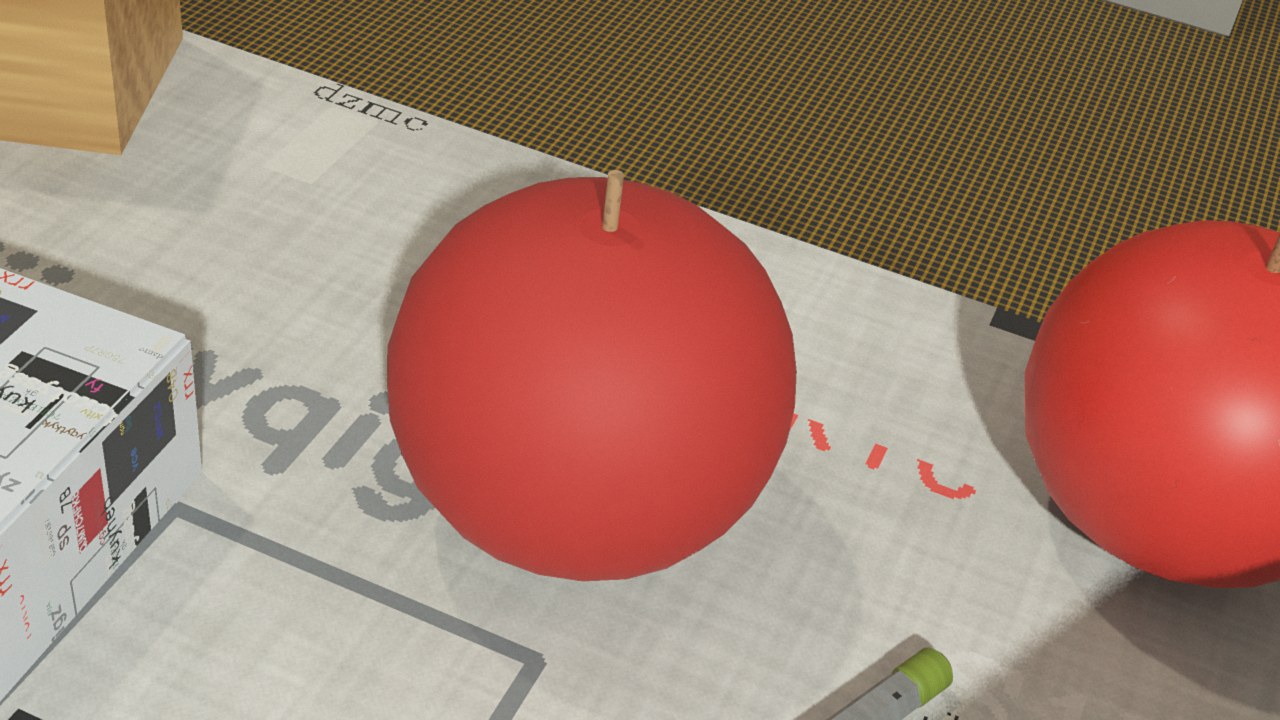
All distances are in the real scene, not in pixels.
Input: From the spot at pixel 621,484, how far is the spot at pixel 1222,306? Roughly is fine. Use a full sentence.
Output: The direct distance between the spot at pixel 621,484 and the spot at pixel 1222,306 works out to 10 cm.
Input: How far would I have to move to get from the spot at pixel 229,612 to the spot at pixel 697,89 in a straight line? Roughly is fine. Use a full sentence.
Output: Going straight from the spot at pixel 229,612 to the spot at pixel 697,89 covers 147 cm.
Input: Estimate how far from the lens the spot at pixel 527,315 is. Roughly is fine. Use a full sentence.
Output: The depth of the spot at pixel 527,315 is 26 cm.
